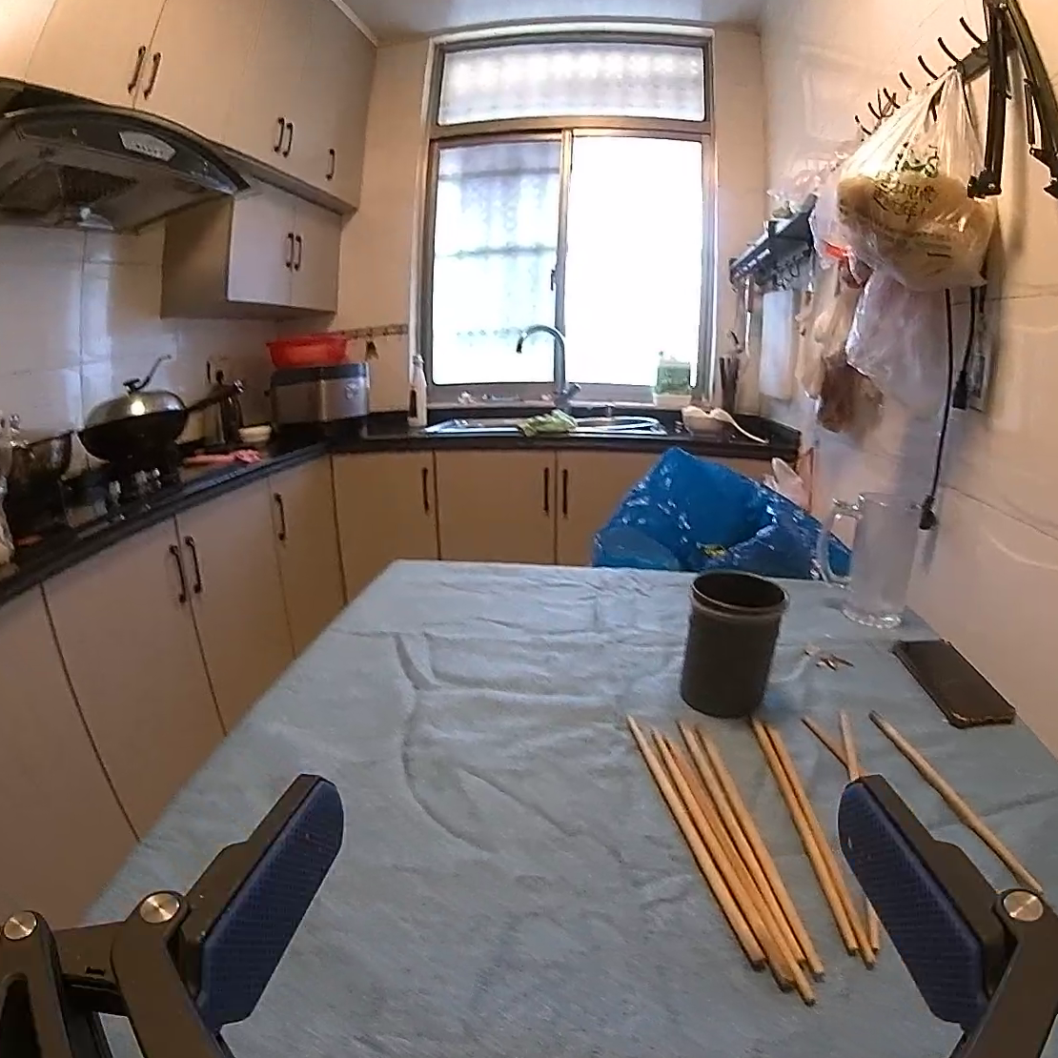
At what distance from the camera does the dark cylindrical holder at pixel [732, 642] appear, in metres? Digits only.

0.442

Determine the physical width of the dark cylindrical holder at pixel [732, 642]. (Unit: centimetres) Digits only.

7.1

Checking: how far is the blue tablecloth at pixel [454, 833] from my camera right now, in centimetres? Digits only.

33.3

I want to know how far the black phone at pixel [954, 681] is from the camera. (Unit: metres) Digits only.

0.507

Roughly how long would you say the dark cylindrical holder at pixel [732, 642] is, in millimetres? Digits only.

126

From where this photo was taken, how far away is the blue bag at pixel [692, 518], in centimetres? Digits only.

103.4

